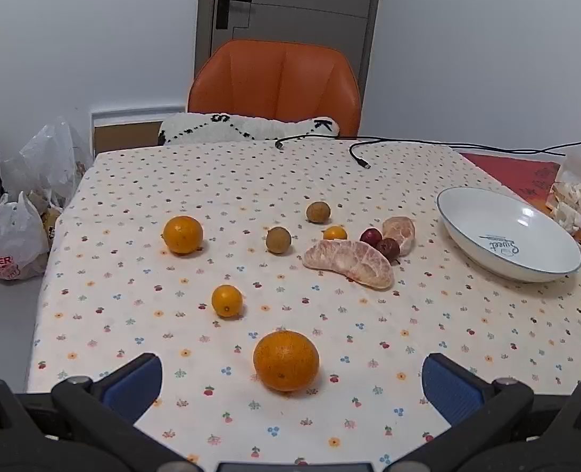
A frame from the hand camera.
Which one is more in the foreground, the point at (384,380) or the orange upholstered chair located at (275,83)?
the point at (384,380)

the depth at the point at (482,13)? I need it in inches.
45.5 in

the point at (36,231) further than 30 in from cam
yes

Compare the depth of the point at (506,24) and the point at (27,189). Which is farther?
the point at (27,189)

